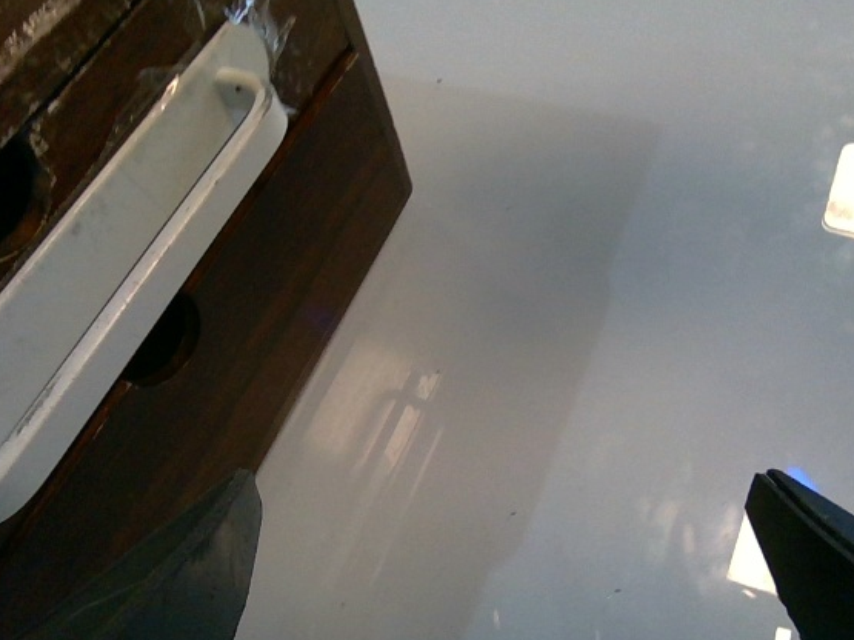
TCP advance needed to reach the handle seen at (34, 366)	3.3 in
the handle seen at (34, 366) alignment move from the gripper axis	left 5.3 in and down 1.0 in
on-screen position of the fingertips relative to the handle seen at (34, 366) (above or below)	below
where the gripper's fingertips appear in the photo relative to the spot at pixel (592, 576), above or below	above
